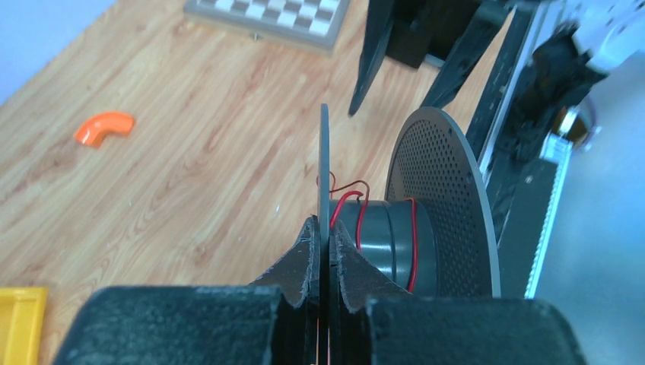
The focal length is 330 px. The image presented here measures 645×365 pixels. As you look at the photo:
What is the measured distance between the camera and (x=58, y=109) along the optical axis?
21.18 inches

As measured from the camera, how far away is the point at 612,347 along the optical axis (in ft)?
1.419

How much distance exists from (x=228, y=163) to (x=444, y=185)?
415 millimetres

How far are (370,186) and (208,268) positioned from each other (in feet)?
0.863

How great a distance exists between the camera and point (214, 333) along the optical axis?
1.26 inches

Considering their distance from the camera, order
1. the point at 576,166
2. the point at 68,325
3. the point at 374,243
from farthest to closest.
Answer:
the point at 576,166
the point at 68,325
the point at 374,243

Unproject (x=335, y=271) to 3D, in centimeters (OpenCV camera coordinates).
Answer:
(0.2, 2.3, 8.8)

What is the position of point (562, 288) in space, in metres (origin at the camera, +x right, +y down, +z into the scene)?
(0.330, 0.145, 0.459)

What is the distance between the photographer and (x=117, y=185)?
0.494m

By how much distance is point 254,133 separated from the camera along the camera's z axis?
21.09 inches

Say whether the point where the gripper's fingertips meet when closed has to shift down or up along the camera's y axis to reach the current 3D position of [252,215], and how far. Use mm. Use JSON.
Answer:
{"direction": "down", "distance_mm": 27}

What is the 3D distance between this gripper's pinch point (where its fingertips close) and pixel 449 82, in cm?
19.3

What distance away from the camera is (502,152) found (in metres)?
0.537

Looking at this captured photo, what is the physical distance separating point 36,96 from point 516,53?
85.9cm

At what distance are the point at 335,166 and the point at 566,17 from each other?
0.582m

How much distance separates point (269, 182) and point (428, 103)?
11.39 inches

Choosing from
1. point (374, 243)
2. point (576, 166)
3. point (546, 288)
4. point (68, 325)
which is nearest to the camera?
point (374, 243)

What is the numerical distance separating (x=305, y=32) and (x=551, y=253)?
0.537 meters

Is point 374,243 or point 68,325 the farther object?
point 68,325

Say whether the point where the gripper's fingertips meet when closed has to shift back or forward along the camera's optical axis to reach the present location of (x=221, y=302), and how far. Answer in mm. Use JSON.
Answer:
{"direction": "back", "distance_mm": 115}

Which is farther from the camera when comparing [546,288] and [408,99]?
[408,99]

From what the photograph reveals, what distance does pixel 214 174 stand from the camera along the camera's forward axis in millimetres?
507

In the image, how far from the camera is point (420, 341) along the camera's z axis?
0.032m

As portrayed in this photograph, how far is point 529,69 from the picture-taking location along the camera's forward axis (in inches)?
23.60

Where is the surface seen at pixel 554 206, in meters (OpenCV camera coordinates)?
(0.348, 0.032, 0.503)

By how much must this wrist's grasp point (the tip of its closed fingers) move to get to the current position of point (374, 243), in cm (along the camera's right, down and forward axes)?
(2.6, 1.3, 2.4)
